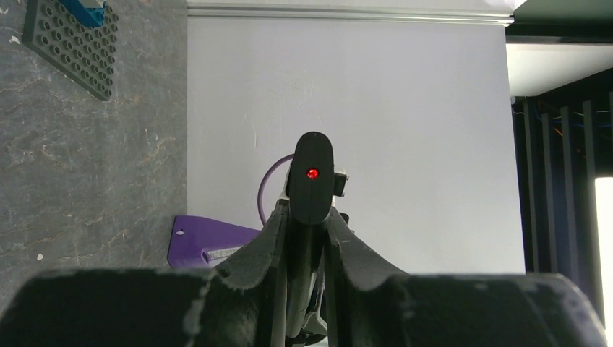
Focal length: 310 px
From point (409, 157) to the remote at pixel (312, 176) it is 83.4 centimeters.
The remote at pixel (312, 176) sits 10.9 centimeters from the camera.
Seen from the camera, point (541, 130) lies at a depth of 205.9 centimeters.
